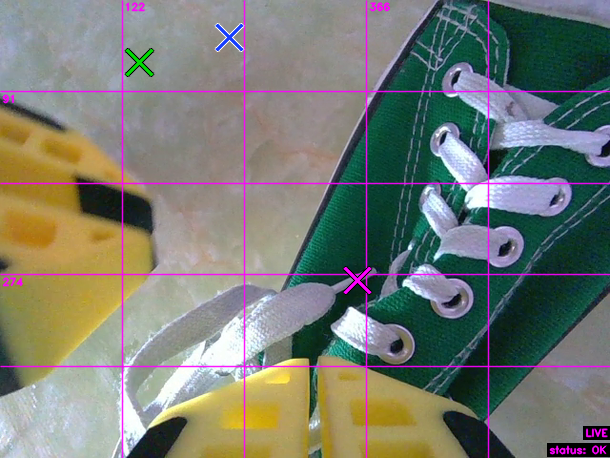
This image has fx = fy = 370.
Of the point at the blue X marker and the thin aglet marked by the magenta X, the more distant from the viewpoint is the point at the blue X marker.
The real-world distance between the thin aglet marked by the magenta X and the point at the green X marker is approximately 17.6cm.
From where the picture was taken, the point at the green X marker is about 20.2cm away.
